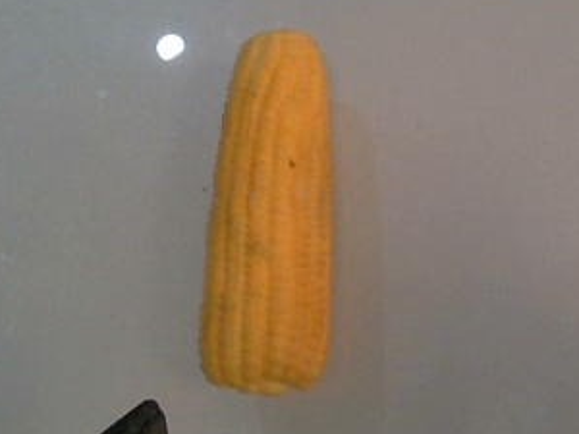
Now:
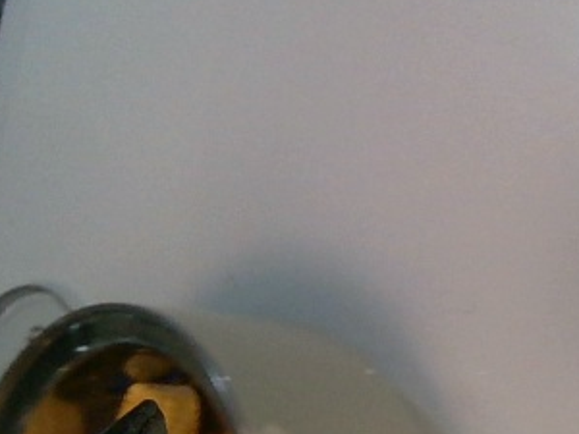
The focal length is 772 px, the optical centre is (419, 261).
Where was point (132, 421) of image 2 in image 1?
on the gripper
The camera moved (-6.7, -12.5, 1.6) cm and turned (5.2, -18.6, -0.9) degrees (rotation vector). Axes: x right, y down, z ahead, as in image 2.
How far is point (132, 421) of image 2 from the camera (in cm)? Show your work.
In image 1: it moves with the camera, so can't triangulate
Estimated depth ≈ 9.3 cm
